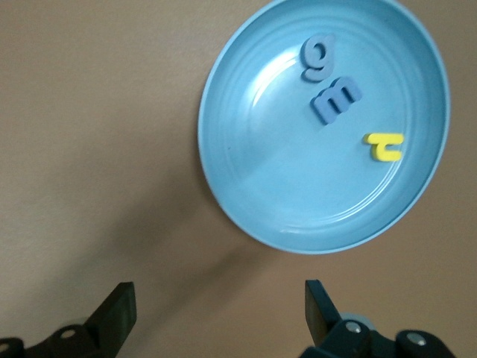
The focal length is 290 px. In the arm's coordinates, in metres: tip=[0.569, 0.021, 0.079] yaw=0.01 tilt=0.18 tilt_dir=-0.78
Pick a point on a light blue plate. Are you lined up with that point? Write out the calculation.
Light blue plate: at (247, 186)
Spot straight below the gripper: (214, 228)
Offset right in the image ~ 0.026 m
Offset up in the image ~ 0.038 m
Image right, in the arm's axes = (cos(yaw), sin(yaw)) = (cos(0.01), sin(0.01)) = (1.000, 0.010)
Image up, in the arm's axes = (-sin(yaw), cos(yaw)) = (-0.010, 1.000)
Move = offset right * image right + offset up * image up = 0.026 * (1.000, 0.010) + 0.038 * (-0.010, 1.000) = (0.026, 0.038) m
Goal = tip + move = (0.569, 0.021) + (0.026, 0.038) = (0.595, 0.059) m
Distance to move = sqrt(0.026**2 + 0.038**2) = 0.046 m
Lined up (within 0.02 m)? 0.046 >= 0.02, so no
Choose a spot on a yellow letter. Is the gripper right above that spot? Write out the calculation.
Yellow letter: at (384, 146)
Spot straight below the gripper: (214, 228)
Offset right in the image ~ 0.145 m
Offset up in the image ~ 0.067 m
Image right, in the arm's axes = (cos(yaw), sin(yaw)) = (cos(0.01), sin(0.01)) = (1.000, 0.010)
Image up, in the arm's axes = (-sin(yaw), cos(yaw)) = (-0.010, 1.000)
Move = offset right * image right + offset up * image up = 0.145 * (1.000, 0.010) + 0.067 * (-0.010, 1.000) = (0.144, 0.068) m
Goal = tip + move = (0.569, 0.021) + (0.144, 0.068) = (0.713, 0.089) m
Distance to move = sqrt(0.144**2 + 0.068**2) = 0.159 m
Lined up (within 0.02 m)? 0.159 >= 0.02, so no
